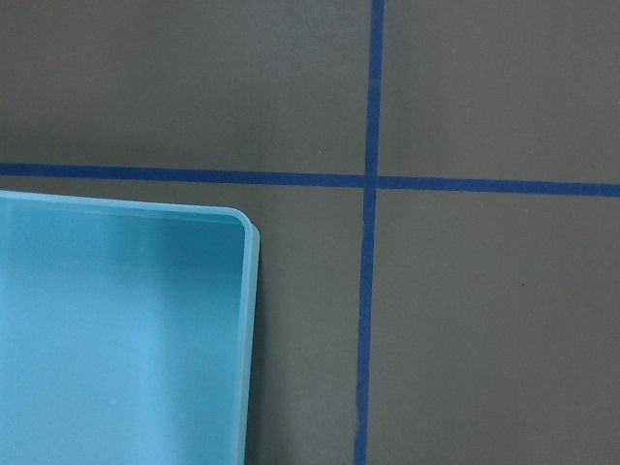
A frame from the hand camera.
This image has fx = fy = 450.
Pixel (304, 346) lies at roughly 373 millimetres from the camera.
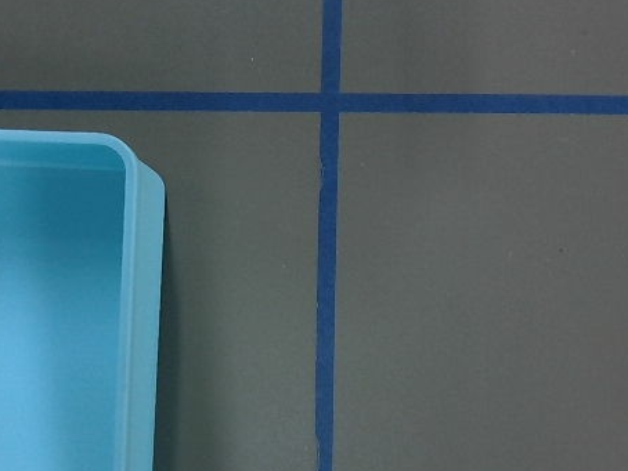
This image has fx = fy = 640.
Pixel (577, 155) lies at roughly 358 millimetres from the camera.
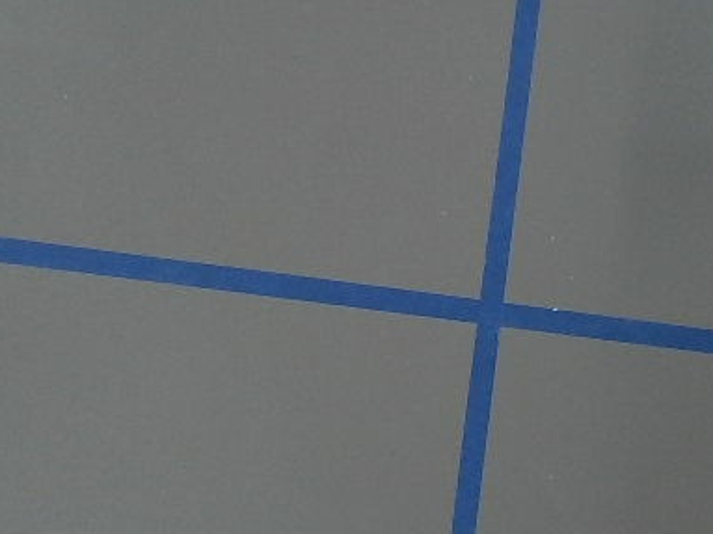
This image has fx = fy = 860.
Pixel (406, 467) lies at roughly 368 millimetres from the camera.
